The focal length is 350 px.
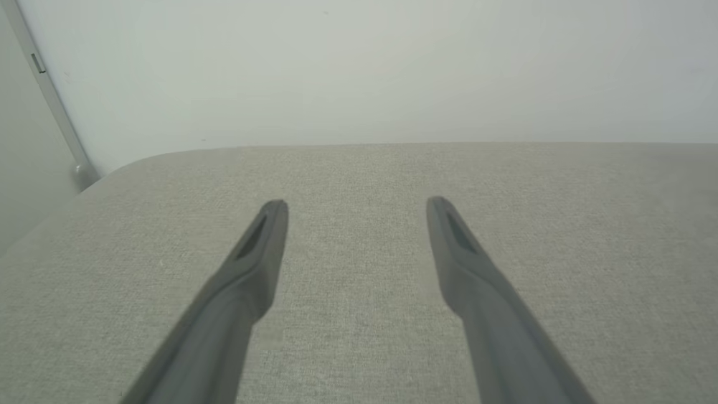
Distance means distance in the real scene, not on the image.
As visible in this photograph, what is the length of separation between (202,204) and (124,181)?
0.521ft

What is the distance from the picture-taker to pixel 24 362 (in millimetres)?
235

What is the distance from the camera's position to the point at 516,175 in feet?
1.263

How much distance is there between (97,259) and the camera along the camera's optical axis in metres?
0.316

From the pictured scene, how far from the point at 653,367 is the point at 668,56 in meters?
0.623

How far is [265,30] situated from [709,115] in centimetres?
84.2

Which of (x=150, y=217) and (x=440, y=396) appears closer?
(x=440, y=396)

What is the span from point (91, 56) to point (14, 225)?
1.104ft

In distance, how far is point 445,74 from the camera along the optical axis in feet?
2.002

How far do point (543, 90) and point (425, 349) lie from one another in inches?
22.46

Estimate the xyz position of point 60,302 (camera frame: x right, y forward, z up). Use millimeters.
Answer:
(-231, 277, -78)

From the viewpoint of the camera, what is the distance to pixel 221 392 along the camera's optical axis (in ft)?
0.224

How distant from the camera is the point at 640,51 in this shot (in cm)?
55.9

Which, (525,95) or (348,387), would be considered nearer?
(348,387)

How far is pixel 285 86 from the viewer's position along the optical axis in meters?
0.650

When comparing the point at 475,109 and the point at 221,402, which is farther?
the point at 475,109

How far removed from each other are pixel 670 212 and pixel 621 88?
40.4 centimetres

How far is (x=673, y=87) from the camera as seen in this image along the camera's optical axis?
0.586 meters

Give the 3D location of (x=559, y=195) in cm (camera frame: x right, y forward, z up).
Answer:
(20.6, 34.6, 0.7)

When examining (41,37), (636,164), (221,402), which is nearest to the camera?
(221,402)

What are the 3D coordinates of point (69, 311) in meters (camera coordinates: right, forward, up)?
(-0.217, 0.269, -0.082)

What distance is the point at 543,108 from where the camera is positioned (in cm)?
62.9

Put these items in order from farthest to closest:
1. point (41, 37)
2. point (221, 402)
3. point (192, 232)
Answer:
point (41, 37) > point (192, 232) > point (221, 402)
